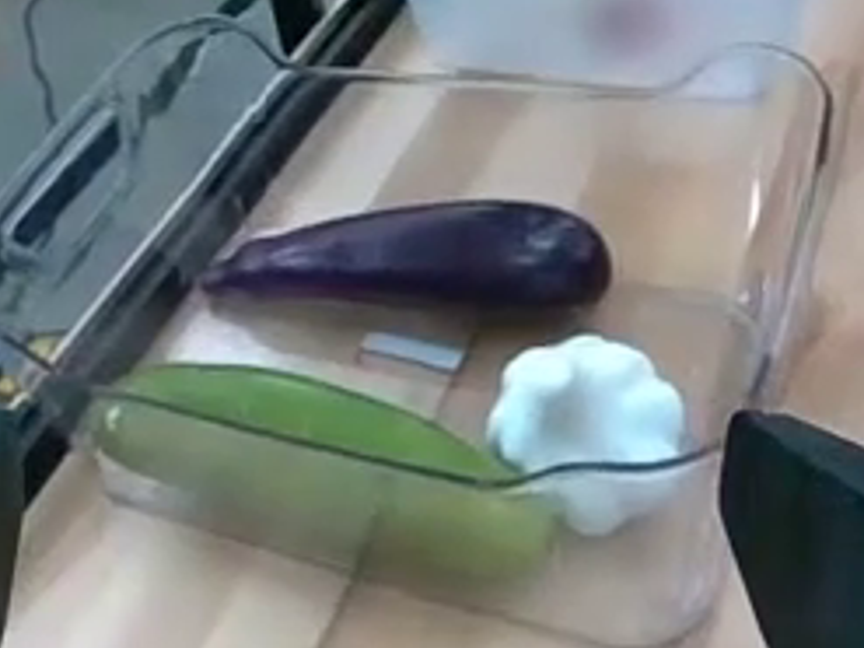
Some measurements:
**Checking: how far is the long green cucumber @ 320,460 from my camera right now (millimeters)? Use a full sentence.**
From where the picture was taken, the long green cucumber @ 320,460 is about 358 mm away.

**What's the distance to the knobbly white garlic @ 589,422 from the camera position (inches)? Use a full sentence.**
Along the camera's viewing axis, the knobbly white garlic @ 589,422 is 13.4 in out.

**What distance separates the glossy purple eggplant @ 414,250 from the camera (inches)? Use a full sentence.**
Looking through the camera, the glossy purple eggplant @ 414,250 is about 16.8 in away.

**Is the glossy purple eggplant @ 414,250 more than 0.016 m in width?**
yep

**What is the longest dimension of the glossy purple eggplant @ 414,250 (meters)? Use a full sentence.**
The actual length of the glossy purple eggplant @ 414,250 is close to 0.156 m.

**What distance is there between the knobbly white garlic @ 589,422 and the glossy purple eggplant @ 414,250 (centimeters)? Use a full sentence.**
A straight line from the knobbly white garlic @ 589,422 to the glossy purple eggplant @ 414,250 would be 10.9 cm long.

